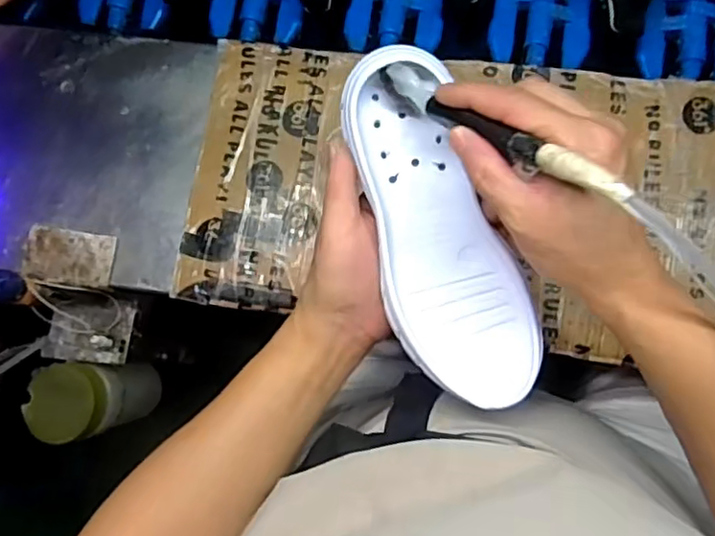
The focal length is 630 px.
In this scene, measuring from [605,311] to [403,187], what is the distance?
150 mm

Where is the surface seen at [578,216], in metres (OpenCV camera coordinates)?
(0.111, -0.026, 0.306)

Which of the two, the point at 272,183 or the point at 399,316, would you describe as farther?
the point at 272,183

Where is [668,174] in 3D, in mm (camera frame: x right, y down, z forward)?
(263, -79, 508)

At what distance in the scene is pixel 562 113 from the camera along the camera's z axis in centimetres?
30.1

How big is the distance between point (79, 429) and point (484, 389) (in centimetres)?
41.5

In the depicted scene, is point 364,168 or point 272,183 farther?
point 272,183

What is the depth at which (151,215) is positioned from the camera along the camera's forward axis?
59.4 cm

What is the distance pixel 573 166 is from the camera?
0.931 ft

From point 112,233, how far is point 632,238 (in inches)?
18.29

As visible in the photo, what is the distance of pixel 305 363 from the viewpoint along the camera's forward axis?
40.7 cm

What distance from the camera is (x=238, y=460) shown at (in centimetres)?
39.8

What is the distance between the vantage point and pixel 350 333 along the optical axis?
16.18 inches

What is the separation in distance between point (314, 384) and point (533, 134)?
20.9cm

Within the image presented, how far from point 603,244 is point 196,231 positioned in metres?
0.376

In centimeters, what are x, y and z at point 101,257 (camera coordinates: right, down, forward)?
(-23.0, -1.0, 58.5)

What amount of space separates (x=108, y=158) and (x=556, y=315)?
44.1cm

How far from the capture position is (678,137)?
1.678ft

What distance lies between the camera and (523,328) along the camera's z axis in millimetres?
388

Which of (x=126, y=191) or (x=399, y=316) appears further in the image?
(x=126, y=191)

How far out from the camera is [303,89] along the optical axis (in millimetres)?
569

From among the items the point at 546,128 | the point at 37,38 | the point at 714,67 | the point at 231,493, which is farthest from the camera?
the point at 37,38

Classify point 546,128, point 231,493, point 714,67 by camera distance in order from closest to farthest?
point 546,128, point 231,493, point 714,67
